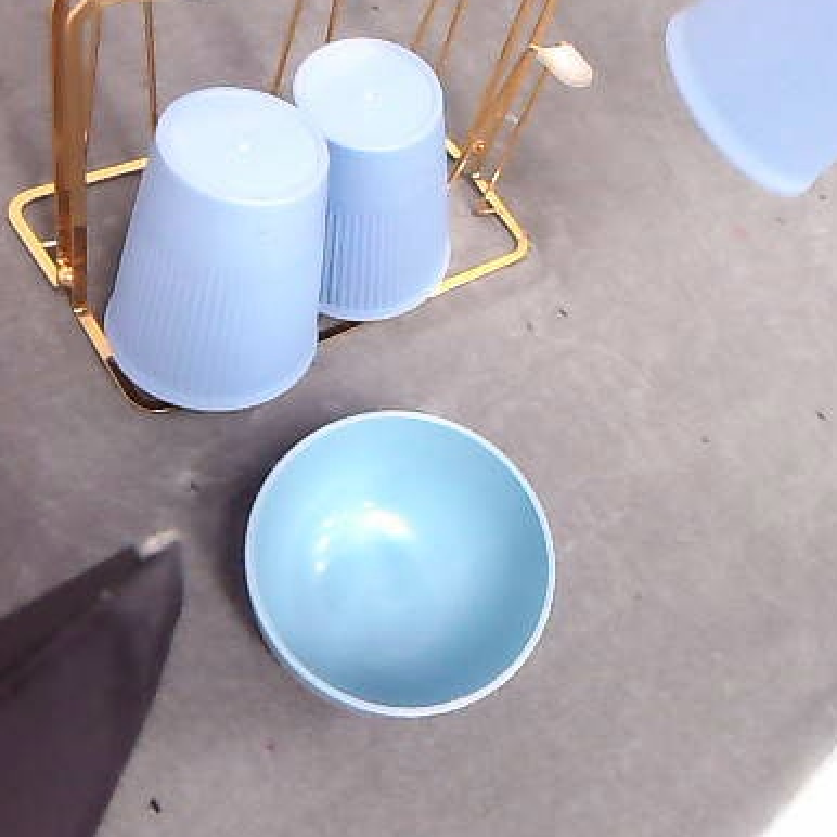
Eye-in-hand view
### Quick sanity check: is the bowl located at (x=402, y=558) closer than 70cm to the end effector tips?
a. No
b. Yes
b.

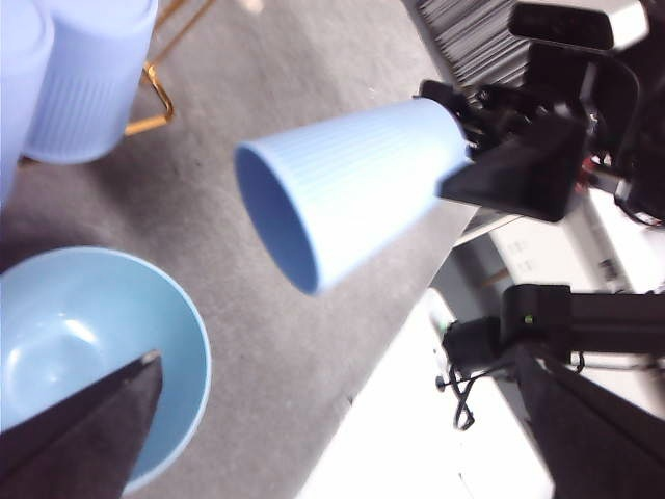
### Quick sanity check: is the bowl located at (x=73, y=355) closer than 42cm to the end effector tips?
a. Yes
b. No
a.

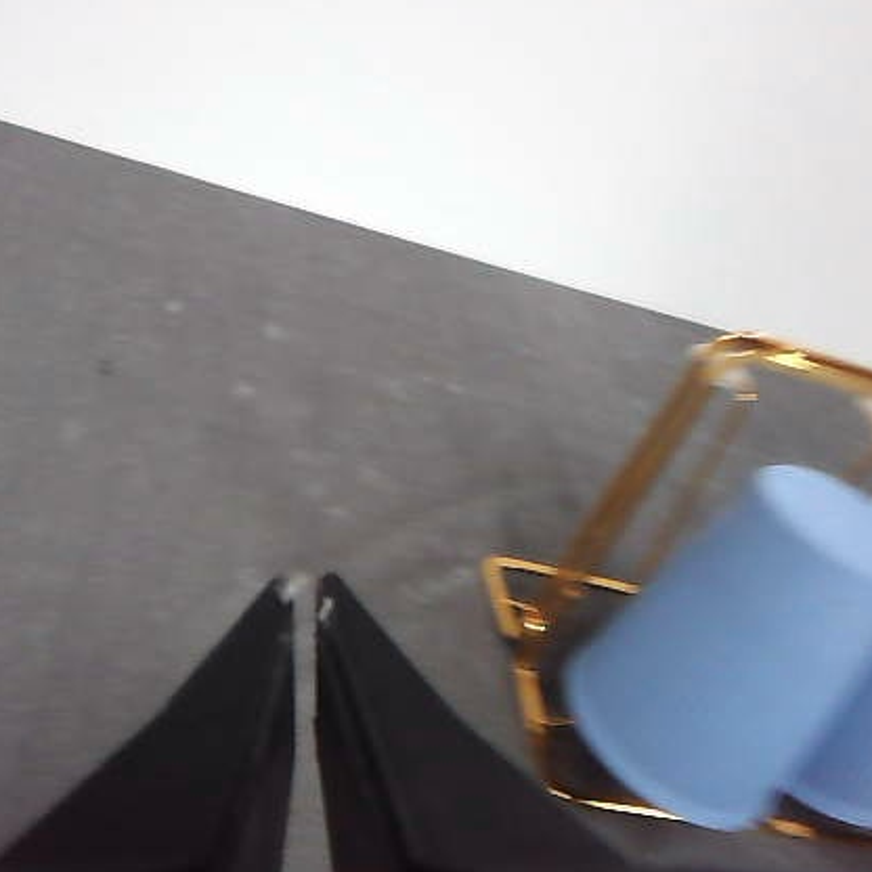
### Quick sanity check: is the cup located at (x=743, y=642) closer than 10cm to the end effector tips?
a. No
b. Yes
a.

